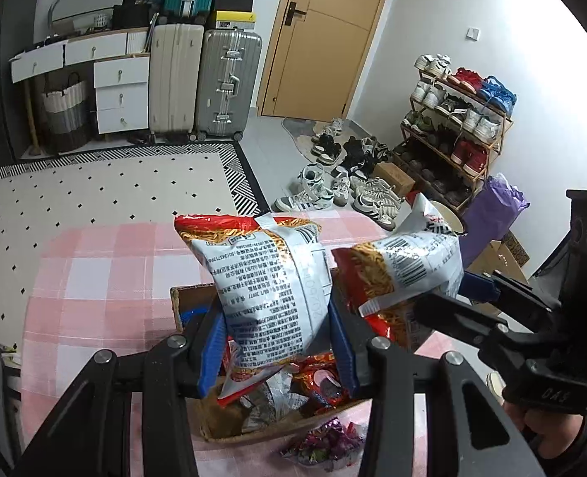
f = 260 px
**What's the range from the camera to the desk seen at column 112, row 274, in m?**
0.426 meters or so.

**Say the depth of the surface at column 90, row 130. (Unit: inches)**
Approximately 62.9 inches.

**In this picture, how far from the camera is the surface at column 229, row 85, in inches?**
That's 66.2 inches.

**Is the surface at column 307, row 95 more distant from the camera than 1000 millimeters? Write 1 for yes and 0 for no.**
1

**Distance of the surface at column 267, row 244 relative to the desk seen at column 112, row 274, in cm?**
Roughly 48.4 centimeters in a straight line.

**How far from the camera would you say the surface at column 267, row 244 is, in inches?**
Depth: 4.3 inches.

